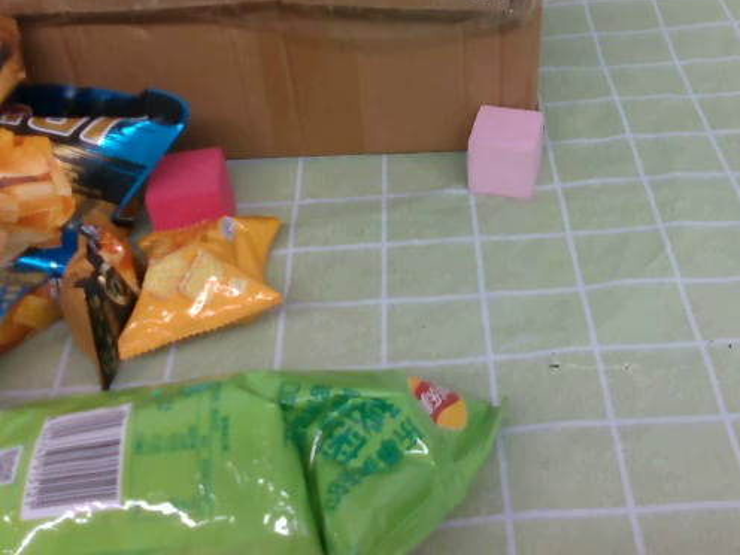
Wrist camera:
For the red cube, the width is 4.4 cm.
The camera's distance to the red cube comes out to 46.6 cm.
